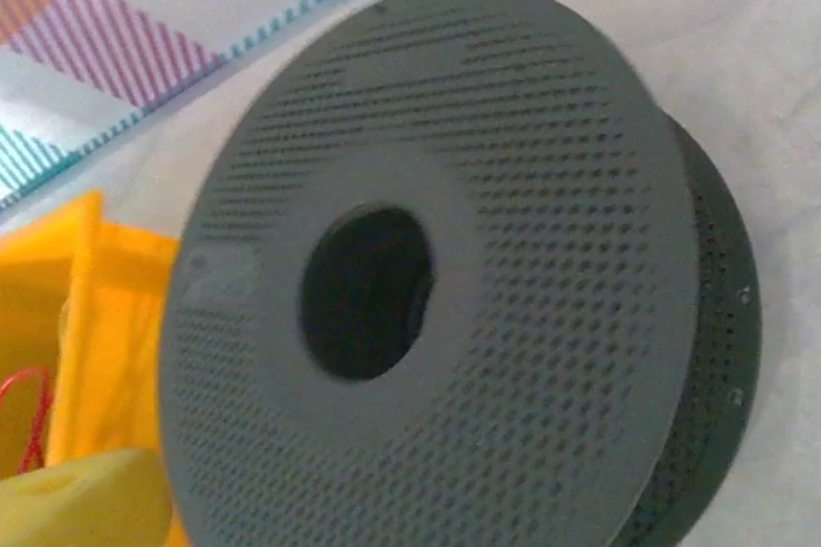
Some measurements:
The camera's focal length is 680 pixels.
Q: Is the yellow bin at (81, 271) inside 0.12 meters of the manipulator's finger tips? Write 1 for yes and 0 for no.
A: 0
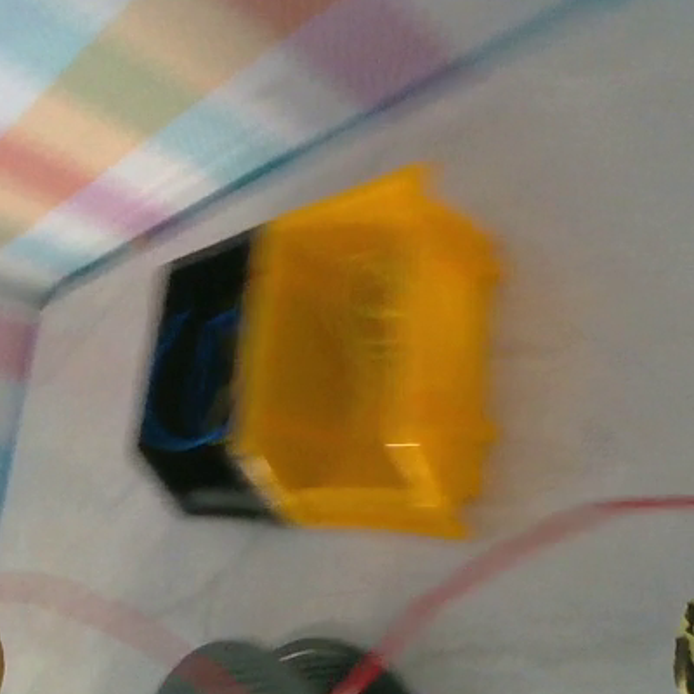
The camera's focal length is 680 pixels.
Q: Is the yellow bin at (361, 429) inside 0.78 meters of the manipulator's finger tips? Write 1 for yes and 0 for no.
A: 1
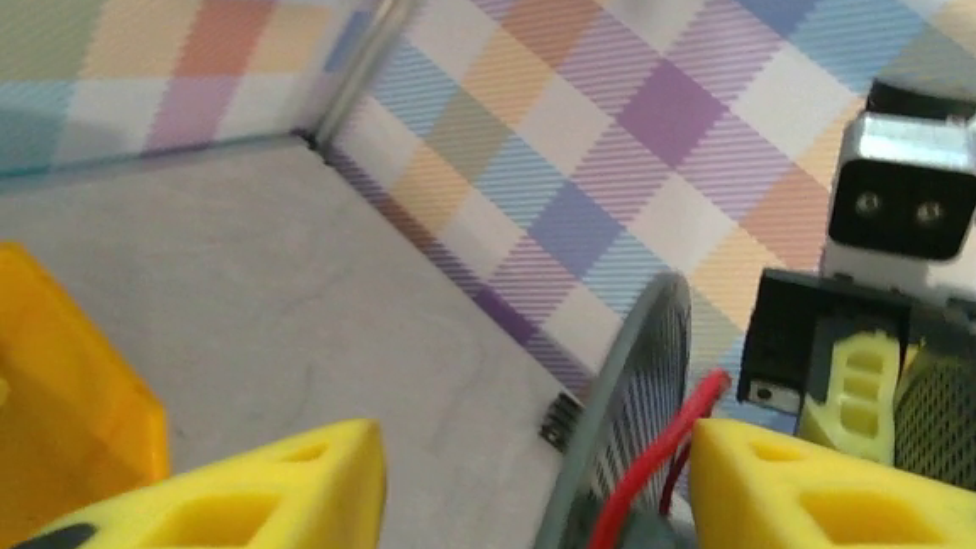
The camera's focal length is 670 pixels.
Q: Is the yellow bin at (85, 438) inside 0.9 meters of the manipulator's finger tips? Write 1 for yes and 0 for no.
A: 1
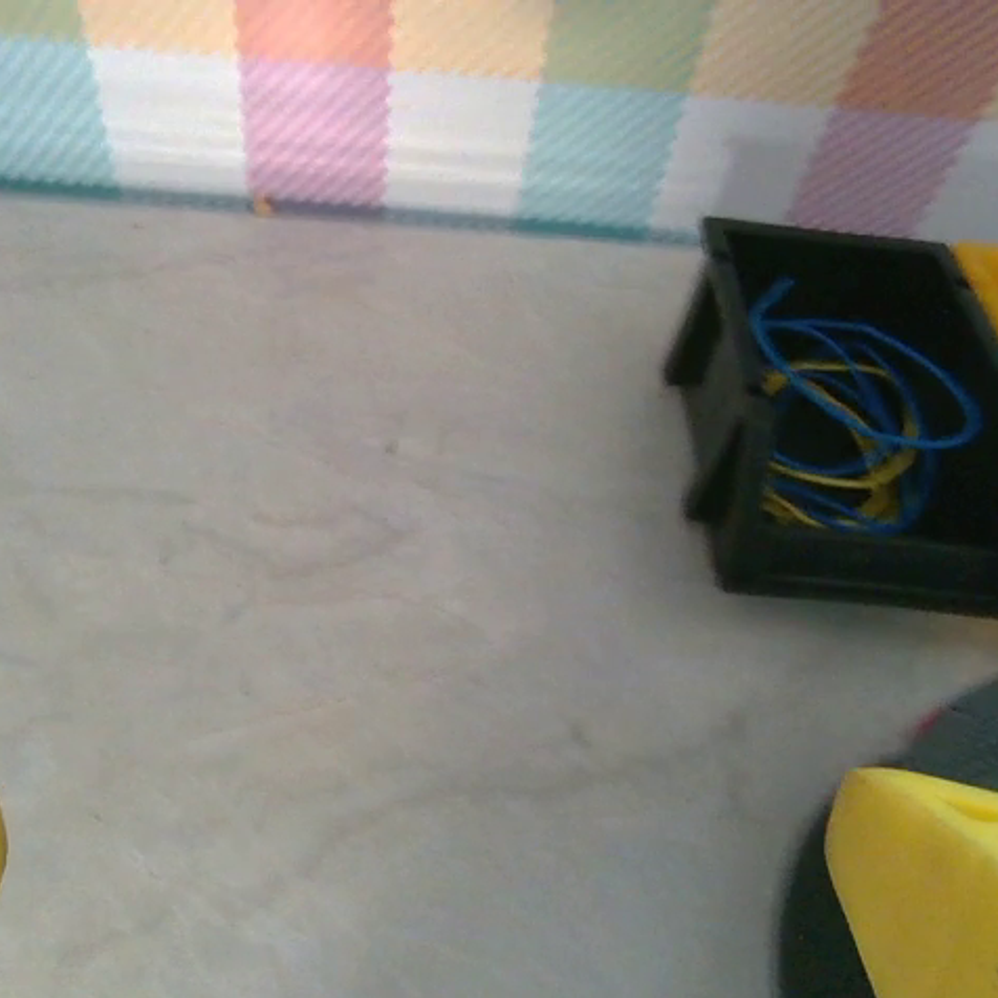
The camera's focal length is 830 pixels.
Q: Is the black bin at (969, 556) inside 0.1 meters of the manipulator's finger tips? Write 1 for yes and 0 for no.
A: 0
